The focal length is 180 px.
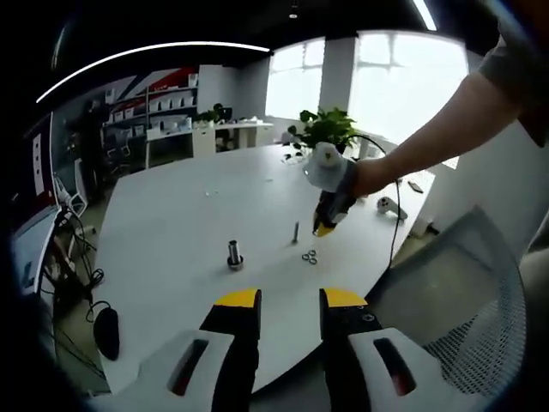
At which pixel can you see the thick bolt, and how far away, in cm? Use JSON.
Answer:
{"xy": [234, 251], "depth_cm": 32.9}

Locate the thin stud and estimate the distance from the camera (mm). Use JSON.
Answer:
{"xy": [296, 230], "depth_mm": 418}

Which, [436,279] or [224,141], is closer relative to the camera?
[436,279]

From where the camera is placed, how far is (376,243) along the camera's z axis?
0.455 m

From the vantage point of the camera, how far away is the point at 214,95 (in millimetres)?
4274

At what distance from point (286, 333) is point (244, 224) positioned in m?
0.310

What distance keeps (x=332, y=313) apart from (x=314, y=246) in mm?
352

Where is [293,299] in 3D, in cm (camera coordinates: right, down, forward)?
(1.1, 16.2, 30.1)

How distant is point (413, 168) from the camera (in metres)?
0.247

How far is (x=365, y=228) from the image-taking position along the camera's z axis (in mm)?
514

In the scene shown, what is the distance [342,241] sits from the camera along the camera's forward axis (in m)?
0.454

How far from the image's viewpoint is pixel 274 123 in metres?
3.879

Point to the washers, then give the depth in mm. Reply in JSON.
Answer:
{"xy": [310, 255], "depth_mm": 405}

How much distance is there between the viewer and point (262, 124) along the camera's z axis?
10.707ft

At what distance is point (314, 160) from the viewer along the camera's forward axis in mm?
278

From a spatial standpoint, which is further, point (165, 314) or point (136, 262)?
point (136, 262)

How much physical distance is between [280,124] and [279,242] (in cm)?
387.1

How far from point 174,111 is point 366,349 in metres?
5.597

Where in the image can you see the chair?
(467,292)

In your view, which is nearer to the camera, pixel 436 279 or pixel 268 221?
pixel 436 279

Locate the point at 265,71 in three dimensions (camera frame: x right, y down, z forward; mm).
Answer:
(-562, -3490, 3599)

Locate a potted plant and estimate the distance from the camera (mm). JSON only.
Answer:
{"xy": [324, 128], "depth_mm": 937}
